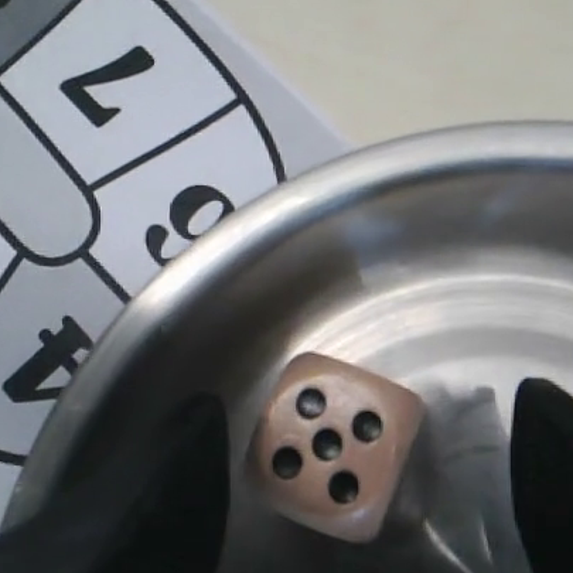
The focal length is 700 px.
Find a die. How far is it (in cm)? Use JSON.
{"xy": [334, 436], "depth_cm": 13.0}
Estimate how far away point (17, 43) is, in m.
0.19
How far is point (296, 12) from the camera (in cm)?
18.4
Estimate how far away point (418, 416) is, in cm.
13.3
